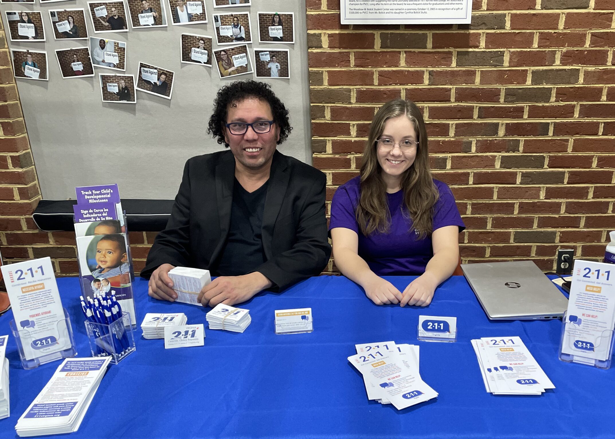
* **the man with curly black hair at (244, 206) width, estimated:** 0.48 m
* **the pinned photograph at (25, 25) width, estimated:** 0.16 m
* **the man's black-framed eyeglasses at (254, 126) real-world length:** 0.15 m
